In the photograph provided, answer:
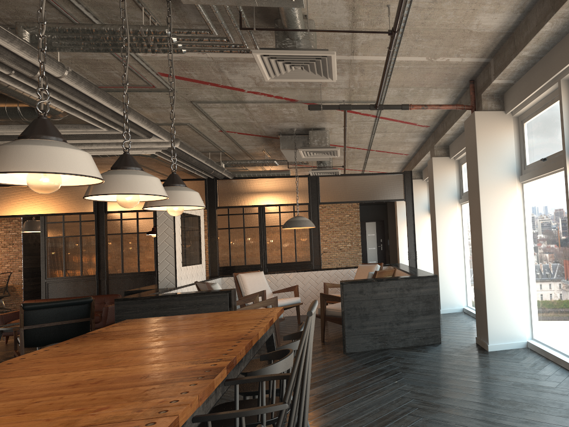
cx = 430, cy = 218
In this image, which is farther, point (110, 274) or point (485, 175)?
point (110, 274)

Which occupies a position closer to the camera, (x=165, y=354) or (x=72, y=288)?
(x=165, y=354)

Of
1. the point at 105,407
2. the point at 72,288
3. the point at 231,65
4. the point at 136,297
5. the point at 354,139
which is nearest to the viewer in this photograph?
the point at 105,407

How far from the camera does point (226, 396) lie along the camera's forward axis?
4040mm

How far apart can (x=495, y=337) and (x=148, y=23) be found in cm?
436

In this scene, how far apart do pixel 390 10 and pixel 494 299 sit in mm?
3100

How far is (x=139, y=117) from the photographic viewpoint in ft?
16.2

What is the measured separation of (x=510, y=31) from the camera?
421cm

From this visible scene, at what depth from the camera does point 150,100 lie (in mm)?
5495

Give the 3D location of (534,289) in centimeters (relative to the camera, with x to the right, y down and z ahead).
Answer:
(115, 80, 514)

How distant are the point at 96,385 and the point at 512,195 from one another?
4.21 m

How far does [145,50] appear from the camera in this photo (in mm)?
3668

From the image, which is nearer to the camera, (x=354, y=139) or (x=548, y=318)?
(x=548, y=318)

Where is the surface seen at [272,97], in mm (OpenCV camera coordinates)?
(-1937, -1469, 5635)

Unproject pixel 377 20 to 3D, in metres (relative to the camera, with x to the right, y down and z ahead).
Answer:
(-0.45, -1.64, 3.83)

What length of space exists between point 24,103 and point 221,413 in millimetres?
4503

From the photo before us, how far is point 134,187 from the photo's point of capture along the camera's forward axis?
2212 millimetres

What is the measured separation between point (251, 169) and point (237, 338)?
8862 millimetres

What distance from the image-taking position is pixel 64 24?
3255 millimetres

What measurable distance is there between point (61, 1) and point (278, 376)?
10.6 ft

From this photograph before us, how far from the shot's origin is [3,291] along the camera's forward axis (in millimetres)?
12491

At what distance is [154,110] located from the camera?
586 centimetres

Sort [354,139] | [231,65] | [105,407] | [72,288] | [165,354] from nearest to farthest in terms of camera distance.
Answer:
[105,407] → [165,354] → [231,65] → [354,139] → [72,288]
